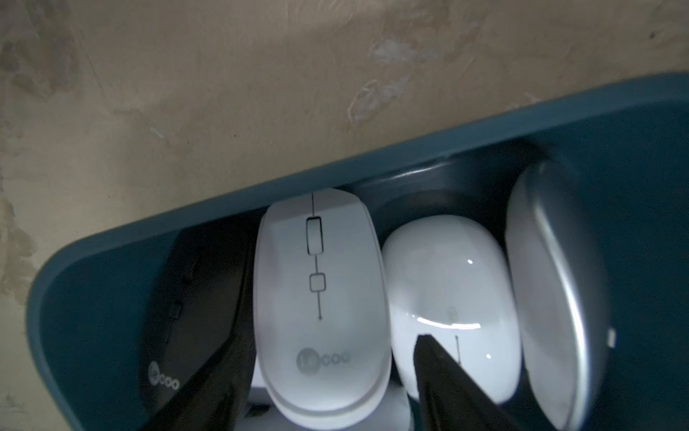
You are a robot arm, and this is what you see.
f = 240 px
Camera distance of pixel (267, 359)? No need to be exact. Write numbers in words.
Ten centimetres
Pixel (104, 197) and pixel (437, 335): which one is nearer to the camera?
Pixel (437, 335)
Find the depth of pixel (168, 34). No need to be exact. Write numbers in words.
Eleven centimetres
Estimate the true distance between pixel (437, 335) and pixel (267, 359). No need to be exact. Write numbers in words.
Seven centimetres
